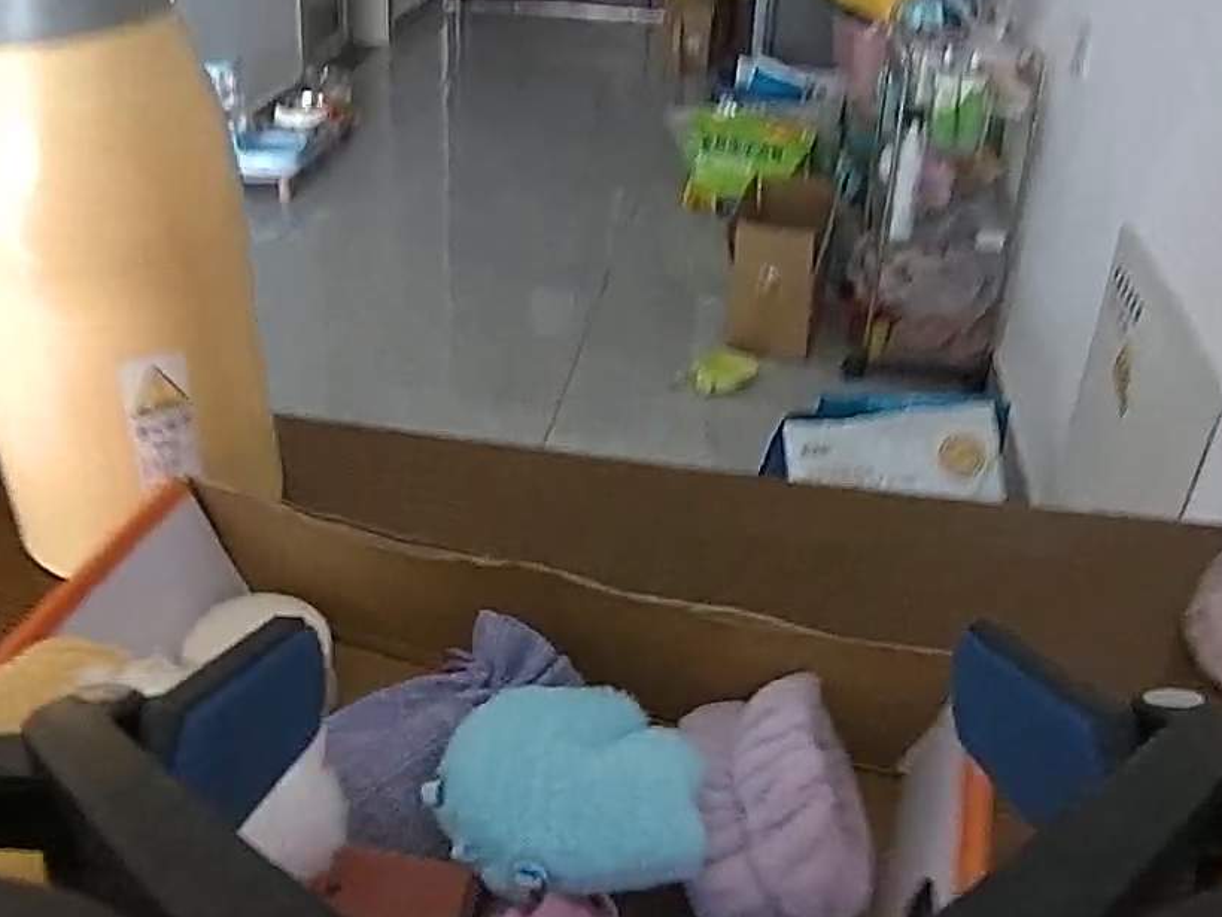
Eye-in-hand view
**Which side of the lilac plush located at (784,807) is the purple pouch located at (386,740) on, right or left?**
Left

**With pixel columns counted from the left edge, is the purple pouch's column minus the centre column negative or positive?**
Negative

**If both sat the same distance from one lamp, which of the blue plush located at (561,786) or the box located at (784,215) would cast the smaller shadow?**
The blue plush

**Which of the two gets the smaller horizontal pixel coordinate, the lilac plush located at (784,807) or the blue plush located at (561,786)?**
The blue plush

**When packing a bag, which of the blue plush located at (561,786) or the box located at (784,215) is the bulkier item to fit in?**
The box

